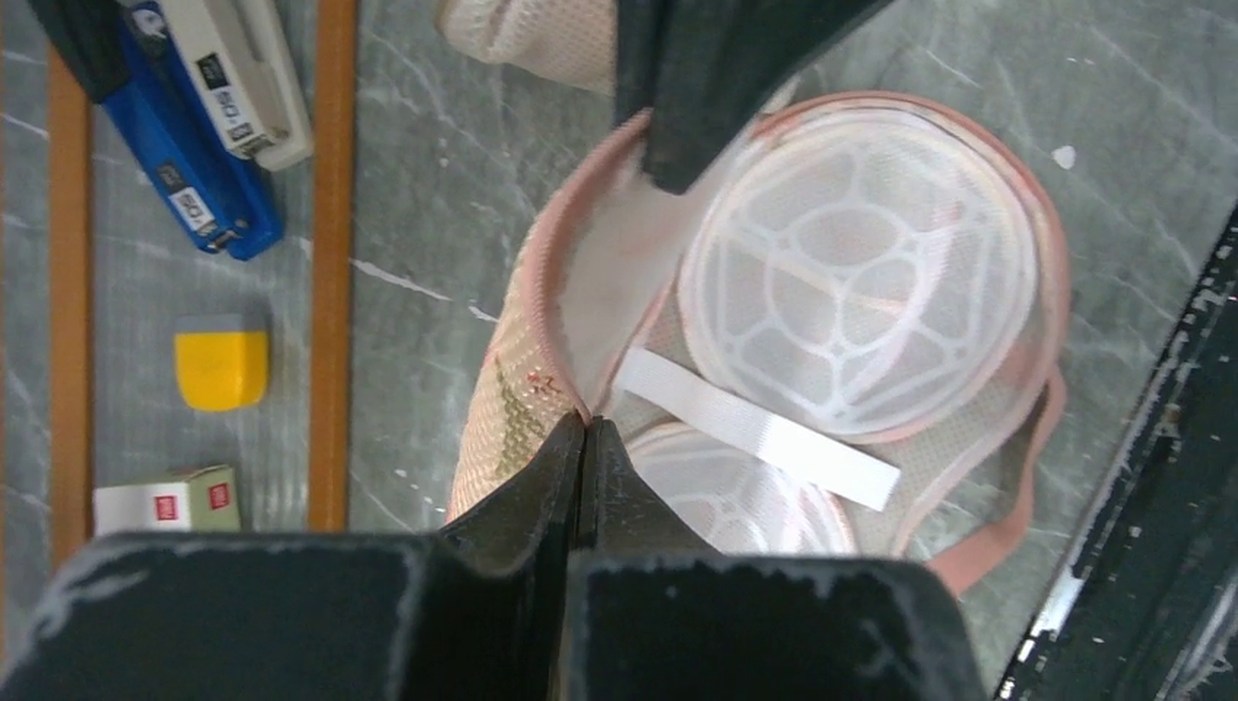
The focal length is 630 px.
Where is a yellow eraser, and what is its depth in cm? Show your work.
Location: (221, 339)
Edges: (221, 314), (221, 411)
Size in pixels = 411 - 314 = 97 px
Real size ≈ 5.1 cm
Depth = focal length · real size / size in pixels = 630 · 5.1 / 97 = 33.1 cm
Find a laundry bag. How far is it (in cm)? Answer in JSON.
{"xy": [802, 317], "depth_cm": 30.8}
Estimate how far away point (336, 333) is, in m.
0.336
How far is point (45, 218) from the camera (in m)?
0.386
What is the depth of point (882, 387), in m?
0.302
